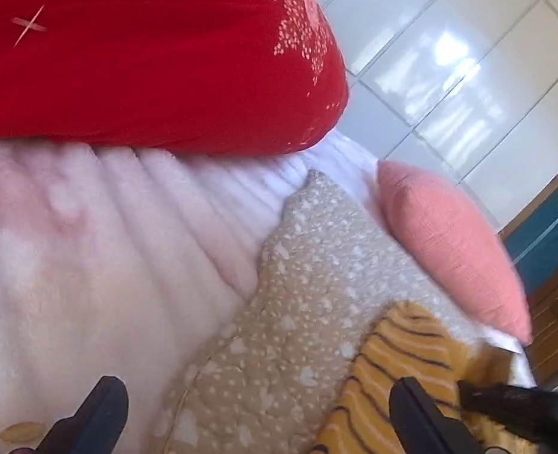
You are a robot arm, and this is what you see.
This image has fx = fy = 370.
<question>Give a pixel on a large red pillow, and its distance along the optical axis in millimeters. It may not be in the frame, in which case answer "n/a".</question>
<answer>column 54, row 9, 126 millimeters</answer>
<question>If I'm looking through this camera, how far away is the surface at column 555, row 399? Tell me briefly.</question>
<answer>210 millimeters from the camera.</answer>
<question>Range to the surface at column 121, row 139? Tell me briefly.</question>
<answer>Close to 241 millimeters.</answer>
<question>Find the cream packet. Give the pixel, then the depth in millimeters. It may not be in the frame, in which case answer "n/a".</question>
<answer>n/a</answer>
